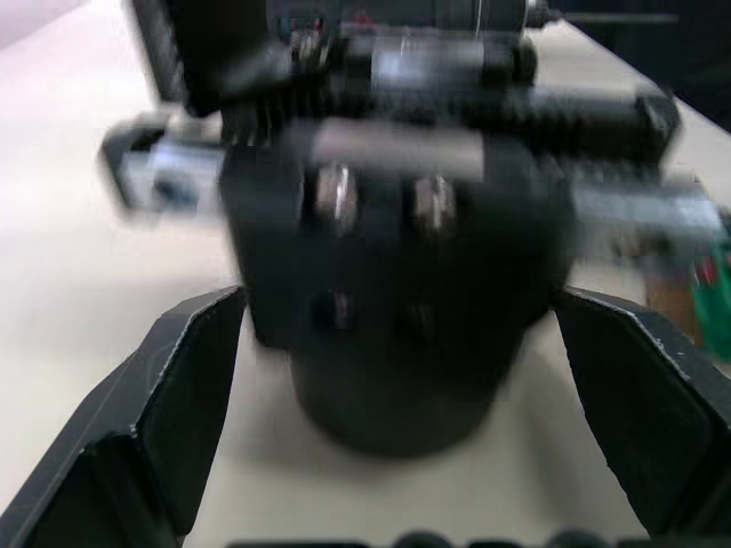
### What is the distance between the camera and pixel <643, 249>? Tell me briefly.
Estimated at 61 millimeters.

### Are the camera and pixel <499, 523> more than 40 millimeters apart? (Y/N)
Y

### Could you estimate how far pixel <408, 333> is from the camera? Tell me briefly.
Roughly 65 millimeters.

### Roughly how far is pixel <499, 523> from pixel <488, 494> in the actual scene? Tell me briefly.
Roughly 5 millimeters.

### which is nearer, pixel <617, 264> or pixel <488, 494>
Tell me briefly.
Pixel <617, 264>, it seems.

